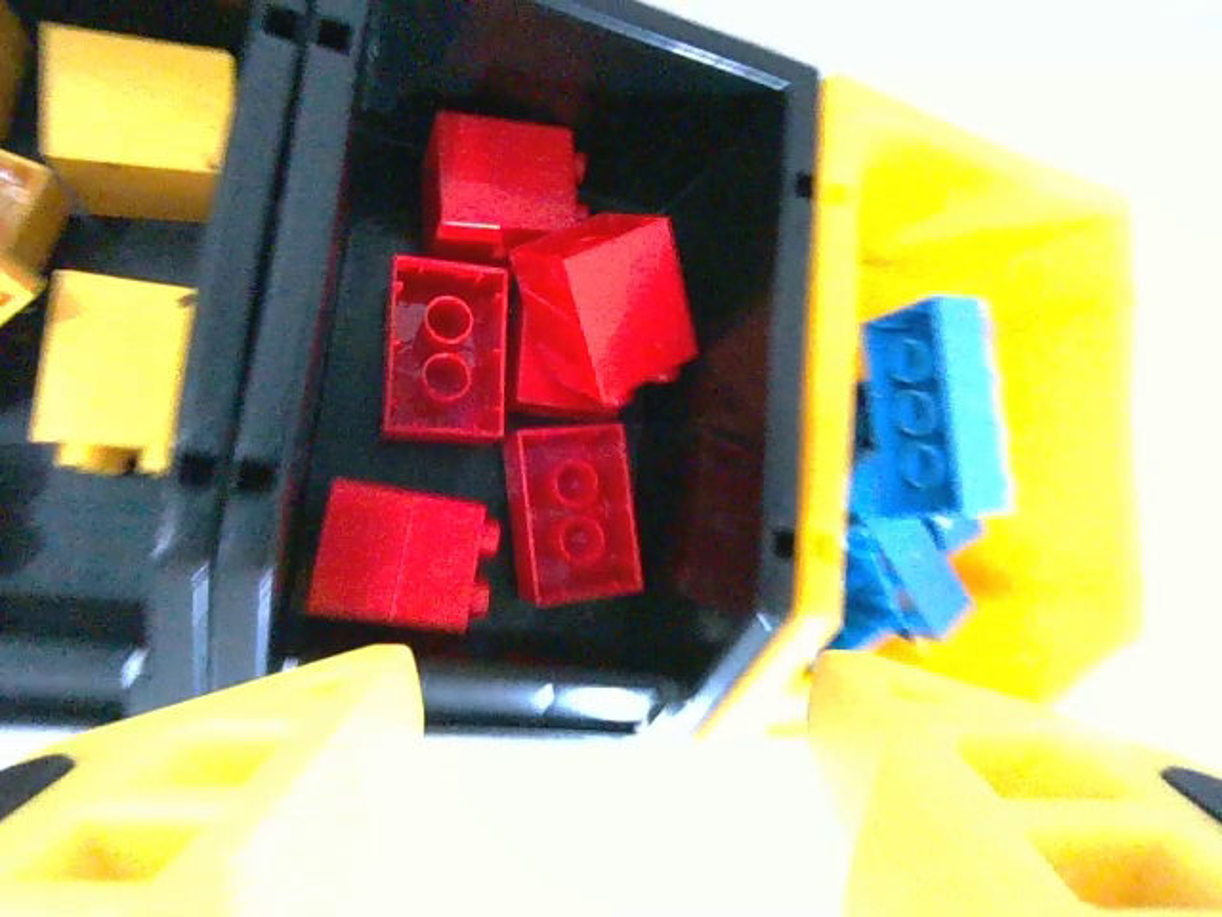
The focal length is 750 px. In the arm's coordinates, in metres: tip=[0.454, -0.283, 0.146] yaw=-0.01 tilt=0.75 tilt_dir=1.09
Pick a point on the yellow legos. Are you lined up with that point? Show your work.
Yellow legos: at (115, 363)
Spot straight below the gripper: (463, 625)
Gap right in the image ≈ -0.081 m
Gap up in the image ≈ 0.058 m
Image right, in the arm's axes = (cos(yaw), sin(yaw)) = (cos(-0.01), sin(-0.01)) = (1.000, -0.010)
Image up, in the arm's axes = (-sin(yaw), cos(yaw)) = (0.010, 1.000)
Move = gap right · image right + gap up · image up = -0.081 · (1.000, -0.010) + 0.058 · (0.010, 1.000) = (-0.080, 0.059) m
Goal = tip + move = (0.454, -0.283) + (-0.080, 0.059) = (0.374, -0.224) m
Distance to move = √((-0.080)² + 0.059²) = 0.099 m
Lined up (within 0.02 m)? 0.099 ≥ 0.02, so no
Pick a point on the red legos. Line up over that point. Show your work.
Red legos: at (573, 516)
Spot straight below the gripper: (463, 625)
Gap right in the image ≈ 0.033 m
Gap up in the image ≈ 0.028 m
Image right, in the arm's axes = (cos(yaw), sin(yaw)) = (cos(-0.01), sin(-0.01)) = (1.000, -0.010)
Image up, in the arm's axes = (-sin(yaw), cos(yaw)) = (0.010, 1.000)
Move = gap right · image right + gap up · image up = 0.033 · (1.000, -0.010) + 0.028 · (0.010, 1.000) = (0.033, 0.028) m
Goal = tip + move = (0.454, -0.283) + (0.033, 0.028) = (0.487, -0.255) m
Distance to move = √(0.033² + 0.028²) = 0.043 m
Lined up before the move (within 0.02 m)? 0.043 ≥ 0.02, so no
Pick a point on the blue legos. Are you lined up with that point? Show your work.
Blue legos: at (927, 411)
Spot straight below the gripper: (463, 625)
Gap right in the image ≈ 0.129 m
Gap up in the image ≈ 0.059 m
Image right, in the arm's axes = (cos(yaw), sin(yaw)) = (cos(-0.01), sin(-0.01)) = (1.000, -0.010)
Image up, in the arm's axes = (-sin(yaw), cos(yaw)) = (0.010, 1.000)
Move = gap right · image right + gap up · image up = 0.129 · (1.000, -0.010) + 0.059 · (0.010, 1.000) = (0.130, 0.058) m
Goal = tip + move = (0.454, -0.283) + (0.130, 0.058) = (0.584, -0.225) m
Distance to move = √(0.130² + 0.058²) = 0.142 m
Lined up (within 0.02 m)? 0.142 ≥ 0.02, so no
